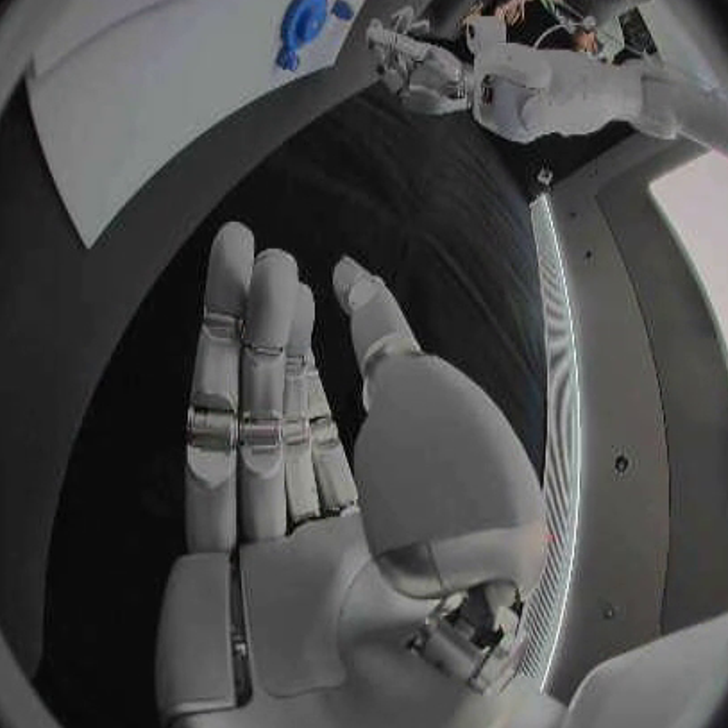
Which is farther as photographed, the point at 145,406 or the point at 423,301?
the point at 423,301

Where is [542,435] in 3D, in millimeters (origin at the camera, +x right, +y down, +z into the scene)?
(999, 312, 1100)

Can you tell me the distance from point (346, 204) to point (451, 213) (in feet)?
2.018

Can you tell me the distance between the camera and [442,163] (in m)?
1.163

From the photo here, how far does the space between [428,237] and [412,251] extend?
137 millimetres

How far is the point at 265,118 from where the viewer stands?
0.239 m

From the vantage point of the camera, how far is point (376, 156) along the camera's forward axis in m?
0.888

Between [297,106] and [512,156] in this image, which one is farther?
[512,156]

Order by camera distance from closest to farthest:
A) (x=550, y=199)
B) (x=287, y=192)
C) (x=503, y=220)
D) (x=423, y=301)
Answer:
1. (x=287, y=192)
2. (x=423, y=301)
3. (x=503, y=220)
4. (x=550, y=199)

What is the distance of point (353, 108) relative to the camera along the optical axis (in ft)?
2.958

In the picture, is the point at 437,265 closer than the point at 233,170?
No

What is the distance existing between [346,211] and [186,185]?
622mm

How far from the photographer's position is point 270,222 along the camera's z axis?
595 millimetres

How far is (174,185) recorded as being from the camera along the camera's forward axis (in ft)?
0.538

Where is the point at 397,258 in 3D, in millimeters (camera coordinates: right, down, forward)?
(119, -297, 809)

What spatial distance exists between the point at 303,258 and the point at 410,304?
36.8 cm

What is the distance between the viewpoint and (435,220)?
3.207ft

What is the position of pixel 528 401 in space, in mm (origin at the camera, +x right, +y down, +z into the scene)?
(858, 151, 1076)

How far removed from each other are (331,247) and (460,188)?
98.7 cm

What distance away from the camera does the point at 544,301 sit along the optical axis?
4.868ft

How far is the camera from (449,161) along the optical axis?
122.1 centimetres

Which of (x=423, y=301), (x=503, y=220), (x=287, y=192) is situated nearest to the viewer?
(x=287, y=192)

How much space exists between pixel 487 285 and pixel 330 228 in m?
0.820
